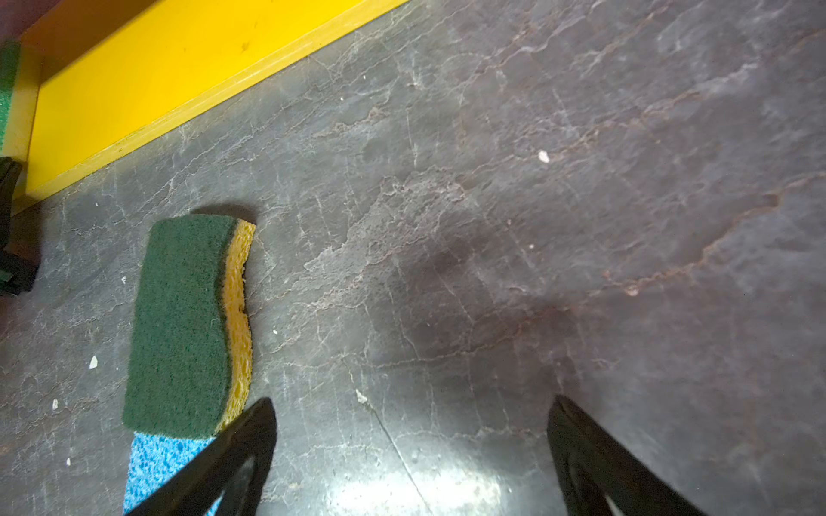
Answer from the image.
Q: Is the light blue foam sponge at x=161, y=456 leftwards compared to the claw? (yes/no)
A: Yes.
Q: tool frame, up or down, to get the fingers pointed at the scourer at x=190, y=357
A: In the gripper's frame, the vertical direction toward the scourer at x=190, y=357 is down.
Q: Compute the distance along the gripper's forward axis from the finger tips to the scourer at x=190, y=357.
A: Ignoring sideways offset, the scourer at x=190, y=357 is ahead of the fingertips along the gripper's axis by 2.1 inches.
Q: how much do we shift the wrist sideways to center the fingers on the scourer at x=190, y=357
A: Measured sideways from the fingers, the position of the scourer at x=190, y=357 is 4.4 inches left.
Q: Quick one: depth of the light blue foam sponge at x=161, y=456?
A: In camera coordinates, the light blue foam sponge at x=161, y=456 has a depth of 6.2 inches.
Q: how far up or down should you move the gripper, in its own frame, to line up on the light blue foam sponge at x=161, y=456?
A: The gripper's vertical error to the light blue foam sponge at x=161, y=456, expressed in its own frame, is 3.1 inches down.
